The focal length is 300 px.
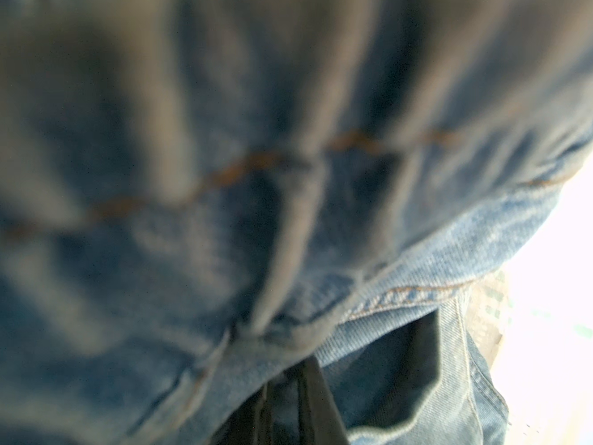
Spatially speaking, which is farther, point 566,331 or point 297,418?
point 566,331

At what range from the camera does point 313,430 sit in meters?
0.068

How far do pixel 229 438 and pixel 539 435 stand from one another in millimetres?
507

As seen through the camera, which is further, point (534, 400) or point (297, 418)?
point (534, 400)

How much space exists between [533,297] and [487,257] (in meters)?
0.493

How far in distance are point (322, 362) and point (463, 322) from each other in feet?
0.260

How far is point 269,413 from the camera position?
8.1 centimetres

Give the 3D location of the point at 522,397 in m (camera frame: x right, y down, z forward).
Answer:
(0.306, 0.222, 0.438)

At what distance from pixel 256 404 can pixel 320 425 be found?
0.016 m

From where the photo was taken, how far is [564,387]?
420 millimetres

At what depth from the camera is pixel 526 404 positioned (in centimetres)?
43.1

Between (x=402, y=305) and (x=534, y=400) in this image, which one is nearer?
(x=402, y=305)

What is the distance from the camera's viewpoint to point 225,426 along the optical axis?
0.243 ft

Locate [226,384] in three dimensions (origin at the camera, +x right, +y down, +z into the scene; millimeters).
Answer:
(-18, 39, 79)

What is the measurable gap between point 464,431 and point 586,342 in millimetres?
420

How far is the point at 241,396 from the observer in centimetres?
7.9

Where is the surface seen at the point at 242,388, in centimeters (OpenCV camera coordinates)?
(-1.4, 4.0, 7.9)

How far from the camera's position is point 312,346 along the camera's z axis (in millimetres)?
87

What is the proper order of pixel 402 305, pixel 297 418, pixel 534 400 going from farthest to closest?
1. pixel 534 400
2. pixel 402 305
3. pixel 297 418

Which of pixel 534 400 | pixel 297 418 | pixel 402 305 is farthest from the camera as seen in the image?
pixel 534 400

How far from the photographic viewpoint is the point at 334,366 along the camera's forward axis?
0.380 feet

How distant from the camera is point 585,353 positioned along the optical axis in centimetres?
43.2

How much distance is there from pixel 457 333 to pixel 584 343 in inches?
18.00
